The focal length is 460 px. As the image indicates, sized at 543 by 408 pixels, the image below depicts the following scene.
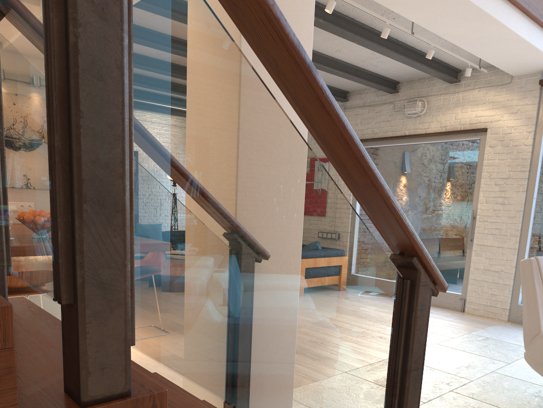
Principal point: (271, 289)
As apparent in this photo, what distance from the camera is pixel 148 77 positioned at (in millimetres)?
790

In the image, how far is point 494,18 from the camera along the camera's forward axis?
3.81 meters

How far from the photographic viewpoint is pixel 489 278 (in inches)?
227

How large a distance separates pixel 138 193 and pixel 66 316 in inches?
9.6

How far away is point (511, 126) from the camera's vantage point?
543 cm

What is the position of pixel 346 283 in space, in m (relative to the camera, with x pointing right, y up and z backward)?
(0.20, 0.02, -1.24)

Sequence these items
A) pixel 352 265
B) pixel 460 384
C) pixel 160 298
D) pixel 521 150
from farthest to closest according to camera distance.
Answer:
pixel 521 150 → pixel 460 384 → pixel 352 265 → pixel 160 298

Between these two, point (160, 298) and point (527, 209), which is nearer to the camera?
point (160, 298)

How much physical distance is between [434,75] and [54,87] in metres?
5.87

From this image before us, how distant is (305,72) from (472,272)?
219 inches

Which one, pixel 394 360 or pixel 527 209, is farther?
pixel 527 209

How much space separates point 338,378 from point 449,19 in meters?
3.83

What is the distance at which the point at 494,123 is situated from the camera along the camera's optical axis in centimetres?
557

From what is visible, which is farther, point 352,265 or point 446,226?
point 446,226

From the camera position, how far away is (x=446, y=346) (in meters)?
4.50

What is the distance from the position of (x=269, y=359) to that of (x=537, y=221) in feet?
17.7

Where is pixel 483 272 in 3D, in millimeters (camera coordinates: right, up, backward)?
(2671, 220, -5814)

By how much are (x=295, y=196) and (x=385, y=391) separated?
732 mm

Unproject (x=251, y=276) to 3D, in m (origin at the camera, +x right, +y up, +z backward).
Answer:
(-0.04, 0.03, -1.02)

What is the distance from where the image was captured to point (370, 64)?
5748 millimetres

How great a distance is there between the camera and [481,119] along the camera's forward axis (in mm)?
5678

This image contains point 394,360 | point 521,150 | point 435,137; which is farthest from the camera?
point 435,137

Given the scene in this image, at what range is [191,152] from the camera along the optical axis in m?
0.87
